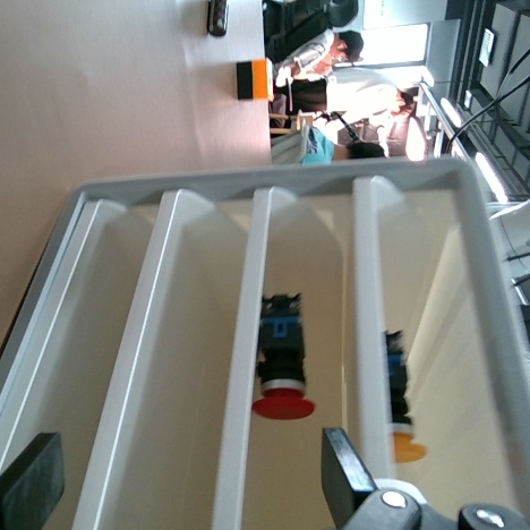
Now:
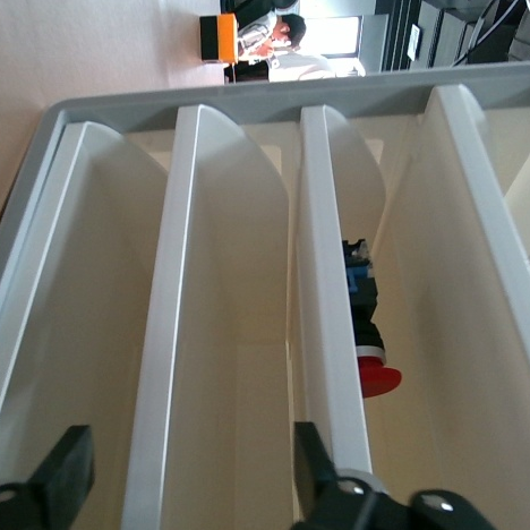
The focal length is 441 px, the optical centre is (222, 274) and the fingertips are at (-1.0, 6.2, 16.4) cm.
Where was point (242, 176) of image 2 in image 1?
[217, 237]
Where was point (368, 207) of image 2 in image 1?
[321, 264]
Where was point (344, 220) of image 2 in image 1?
[295, 276]
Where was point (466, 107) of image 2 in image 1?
[372, 197]
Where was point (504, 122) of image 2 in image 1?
[425, 200]
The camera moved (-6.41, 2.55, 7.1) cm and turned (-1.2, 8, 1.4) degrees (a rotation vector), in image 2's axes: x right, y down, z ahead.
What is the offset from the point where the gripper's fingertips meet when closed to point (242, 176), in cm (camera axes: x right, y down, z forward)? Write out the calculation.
Match in image 1: (217, 237)
Lens distortion: small
Corrected for the turn = (217, 237) rotated by (1.2, -8, -1.4) degrees = (154, 228)
Shift in x = 154 - 242 = -88 px
Pixels from centre = 154 - 222 = -68 px
Depth = (focal length * move right - pixels from centre * move ahead) / shift = (441 * (-6.41) - (-68) * 7.1) / (-88) = (-2826.81 - (-482.8)) / (-88) = -2344.01 / (-88) = 26.6 cm
Right of the camera = (x - centre x) * depth / focal length = (242 - 222) * 26.6 / 441 = 1.2 cm
Down from the camera = (y - centre y) * depth / focal length = (176 - 274) * 26.6 / 441 = -5.9 cm
From the fingertips = (right, down, depth) - fingertips = (1.2, -5.9, 26.6) - (-1.0, 6.2, 16.4) = (2.2, -12.1, 10.2) cm
Would the fingertips close on that exact spot? no
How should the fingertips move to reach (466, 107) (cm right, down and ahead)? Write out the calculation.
Match in image 1: (372, 197)
Lens distortion: small
Corrected for the turn = (372, 197) rotated by (1.2, -8, -1.4) degrees = (305, 188)
Shift in x = 305 - 466 = -161 px
Pixels from centre = 305 - 222 = 83 px
Depth = (focal length * move right - pixels from centre * move ahead) / shift = (441 * (-6.41) - 83 * 7.1) / (-161) = (-2826.81 - 589.3) / (-161) = -3416.11 / (-161) = 21.2 cm
Right of the camera: about 11.9 cm
Down from the camera: about -8.2 cm
From the fingertips = (right, down, depth) - fingertips = (11.9, -8.2, 21.2) - (-1.0, 6.2, 16.4) = (12.9, -14.4, 4.8) cm
Would the fingertips close on that exact spot? no
